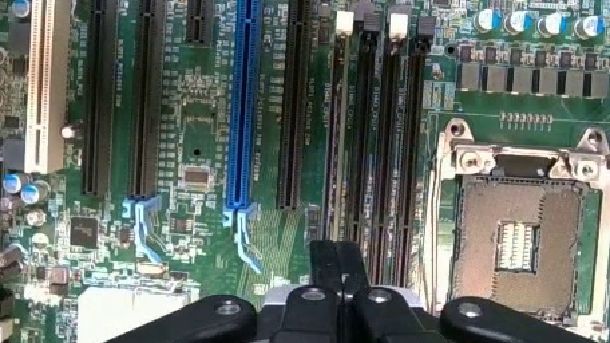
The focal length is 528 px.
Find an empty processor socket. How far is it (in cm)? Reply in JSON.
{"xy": [522, 237], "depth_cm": 21.7}
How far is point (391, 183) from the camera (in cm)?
21.7
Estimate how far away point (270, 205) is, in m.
0.223
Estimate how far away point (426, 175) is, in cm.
21.8
